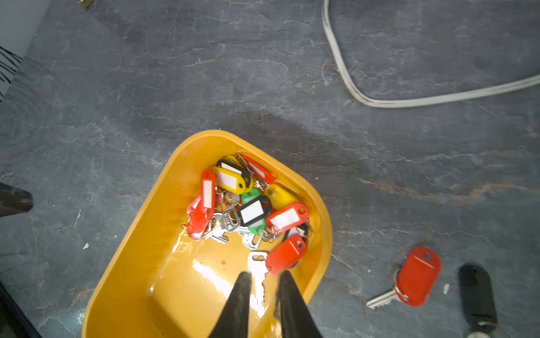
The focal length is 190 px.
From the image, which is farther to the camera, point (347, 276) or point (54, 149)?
point (54, 149)

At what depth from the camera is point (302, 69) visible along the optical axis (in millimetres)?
234

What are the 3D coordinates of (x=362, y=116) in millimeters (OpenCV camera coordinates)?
(108, -53, 209)

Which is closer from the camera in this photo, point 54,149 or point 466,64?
point 466,64

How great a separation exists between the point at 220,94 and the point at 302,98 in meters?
0.112

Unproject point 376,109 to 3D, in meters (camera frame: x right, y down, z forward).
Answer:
(0.122, -0.059, 0.206)

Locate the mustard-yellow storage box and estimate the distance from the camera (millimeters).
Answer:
[163, 263], 236 millimeters

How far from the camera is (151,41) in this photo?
1.005 feet

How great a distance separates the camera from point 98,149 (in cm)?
29.9

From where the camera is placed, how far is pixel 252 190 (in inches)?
8.48

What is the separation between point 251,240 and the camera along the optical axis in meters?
0.214

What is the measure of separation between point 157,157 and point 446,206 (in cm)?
34.0

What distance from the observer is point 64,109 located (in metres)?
0.334

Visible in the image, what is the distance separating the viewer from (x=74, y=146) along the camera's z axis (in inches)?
12.35

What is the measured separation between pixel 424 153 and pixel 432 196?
39 mm

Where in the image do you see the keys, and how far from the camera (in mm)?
[249, 204], 210 mm

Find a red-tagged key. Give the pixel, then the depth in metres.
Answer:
(415,278), 0.165 metres

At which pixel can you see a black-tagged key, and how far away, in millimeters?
(476, 295), 160 millimeters

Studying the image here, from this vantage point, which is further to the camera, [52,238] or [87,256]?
[52,238]

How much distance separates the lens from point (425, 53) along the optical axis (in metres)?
0.202

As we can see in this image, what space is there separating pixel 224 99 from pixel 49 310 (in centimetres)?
38.5
